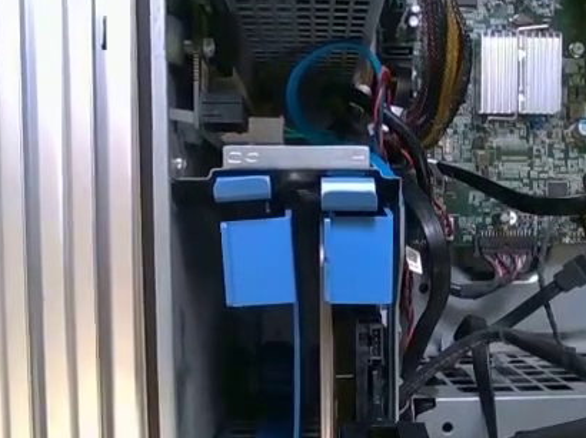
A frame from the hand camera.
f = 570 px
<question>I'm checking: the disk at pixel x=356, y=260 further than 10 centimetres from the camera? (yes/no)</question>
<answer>Yes</answer>
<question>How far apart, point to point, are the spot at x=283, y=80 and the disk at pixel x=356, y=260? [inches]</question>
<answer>~4.7 inches</answer>
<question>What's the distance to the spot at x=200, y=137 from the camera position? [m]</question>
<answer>~0.189 metres</answer>
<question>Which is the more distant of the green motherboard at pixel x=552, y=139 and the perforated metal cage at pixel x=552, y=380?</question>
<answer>The green motherboard</answer>
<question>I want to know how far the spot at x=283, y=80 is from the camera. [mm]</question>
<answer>~261 millimetres</answer>
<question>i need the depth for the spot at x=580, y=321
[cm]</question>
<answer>~31.1 centimetres</answer>
